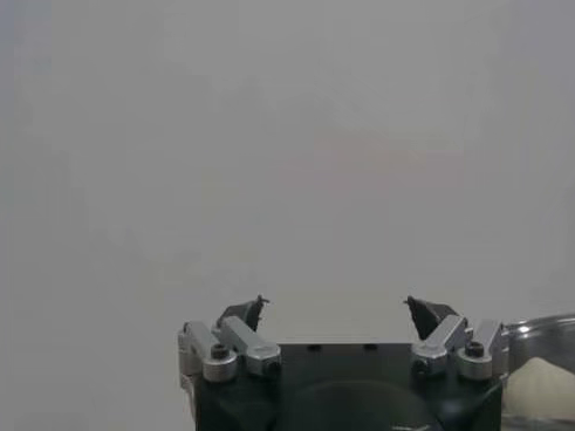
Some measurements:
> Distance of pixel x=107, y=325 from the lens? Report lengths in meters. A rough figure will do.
Pixel x=107, y=325 sits about 0.52 m away.
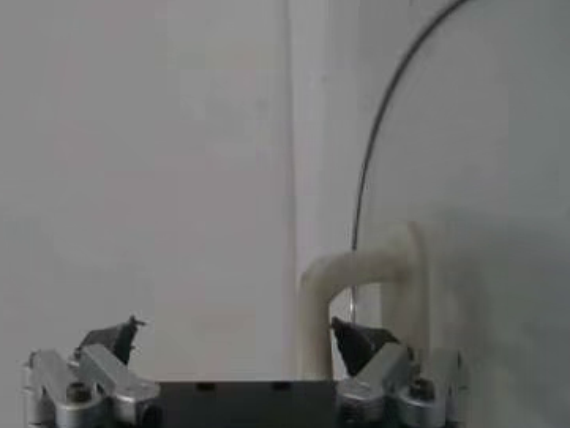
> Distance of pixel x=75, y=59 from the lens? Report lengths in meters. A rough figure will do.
Pixel x=75, y=59 sits about 0.44 m away.
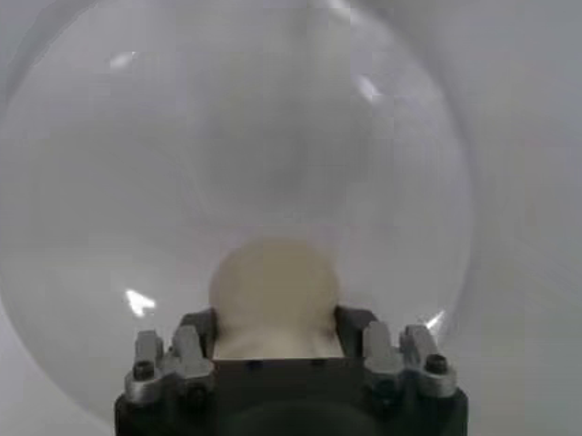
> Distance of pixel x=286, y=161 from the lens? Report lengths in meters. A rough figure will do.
Pixel x=286, y=161 sits about 0.33 m away.
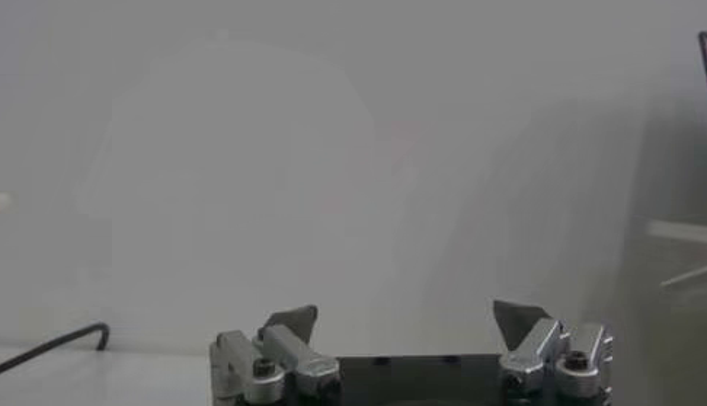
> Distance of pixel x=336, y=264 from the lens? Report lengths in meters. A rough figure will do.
Pixel x=336, y=264 sits about 0.58 m away.
